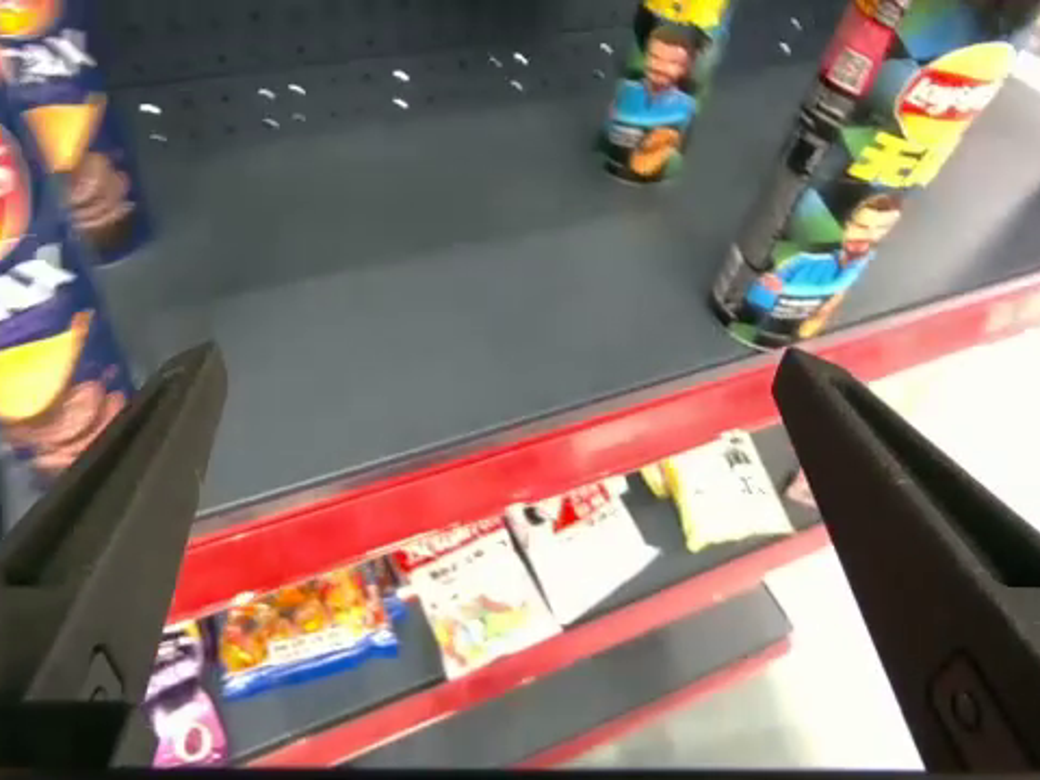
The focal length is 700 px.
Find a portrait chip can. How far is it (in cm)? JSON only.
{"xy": [921, 53], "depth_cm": 28.9}
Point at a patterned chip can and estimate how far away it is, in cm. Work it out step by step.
Position in the image: (653, 161)
Edges: (623, 75), (704, 98)
Size in pixels = sqrt((704 - 623)**2 + (98 - 75)**2) = 84 px
Physical size ~ 5.7 cm
Depth = focal length * physical size / size in pixels = 700 * 5.7 / 84 = 47.5 cm
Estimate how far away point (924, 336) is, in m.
0.450
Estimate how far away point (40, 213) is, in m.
0.220
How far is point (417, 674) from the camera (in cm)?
68.0
